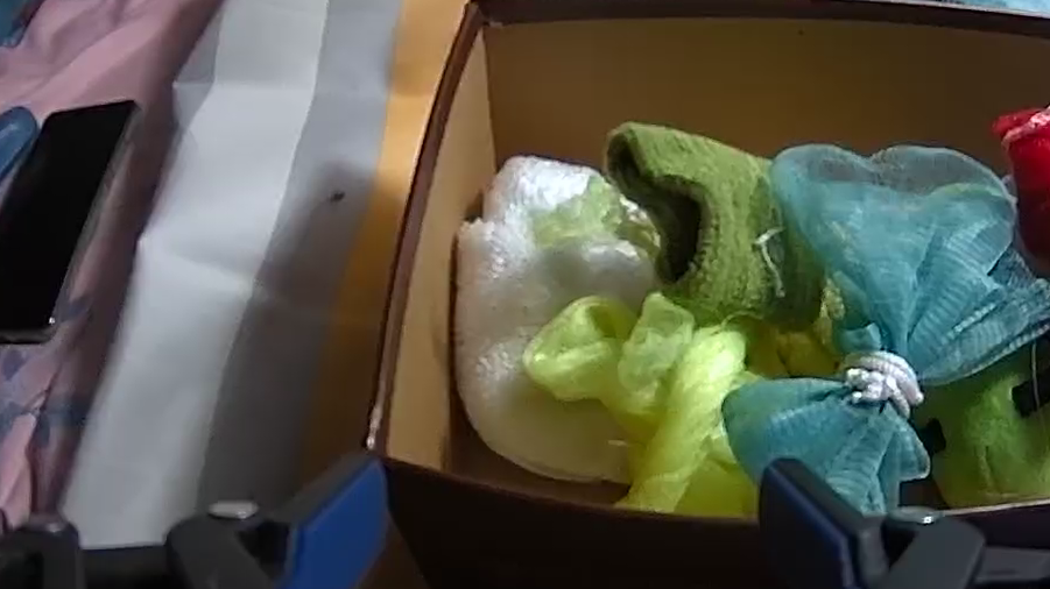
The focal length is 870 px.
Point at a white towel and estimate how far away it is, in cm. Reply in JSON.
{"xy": [531, 304], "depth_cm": 28.5}
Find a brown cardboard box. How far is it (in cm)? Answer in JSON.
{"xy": [788, 36], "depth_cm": 33.8}
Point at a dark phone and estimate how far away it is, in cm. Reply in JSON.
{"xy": [48, 222], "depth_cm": 41.6}
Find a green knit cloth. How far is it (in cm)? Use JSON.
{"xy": [706, 211], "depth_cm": 25.1}
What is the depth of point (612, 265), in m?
0.272
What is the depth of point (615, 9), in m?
0.333
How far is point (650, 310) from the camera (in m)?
0.248
